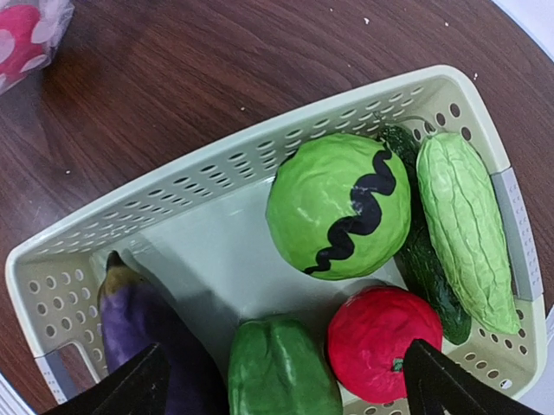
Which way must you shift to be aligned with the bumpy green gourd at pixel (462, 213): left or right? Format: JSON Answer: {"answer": "right"}
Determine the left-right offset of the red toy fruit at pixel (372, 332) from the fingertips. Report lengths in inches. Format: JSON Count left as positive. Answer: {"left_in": -1.8}
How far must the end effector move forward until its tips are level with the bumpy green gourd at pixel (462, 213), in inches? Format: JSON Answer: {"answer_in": 2.0}
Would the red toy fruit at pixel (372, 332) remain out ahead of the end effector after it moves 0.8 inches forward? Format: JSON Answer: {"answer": true}
